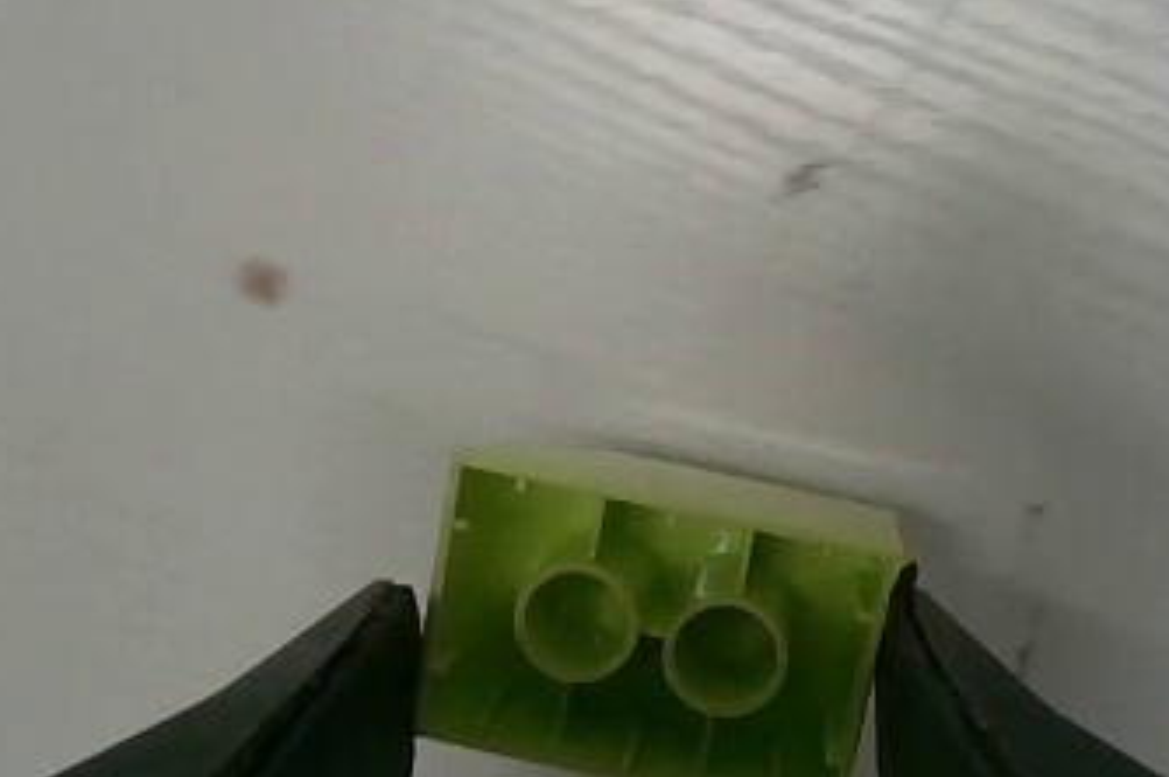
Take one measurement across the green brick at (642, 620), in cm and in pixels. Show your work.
Actual size ≈ 4.5 cm
Endpoints: (438, 576), (869, 670)
Apparent size = √((869 − 438)² + (670 − 576)²) = 441 px
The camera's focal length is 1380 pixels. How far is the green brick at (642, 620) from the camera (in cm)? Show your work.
Depth = focal length × actual size / apparent size = 1380 × 4.5 / 441 = 14.1 cm
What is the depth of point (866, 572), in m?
0.137
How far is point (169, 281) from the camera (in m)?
0.184
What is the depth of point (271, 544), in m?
0.188
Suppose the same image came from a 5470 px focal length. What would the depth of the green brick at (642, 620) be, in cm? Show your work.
Depth = focal length × actual size / apparent size = 5470 × 4.5 / 441 = 55.8 cm
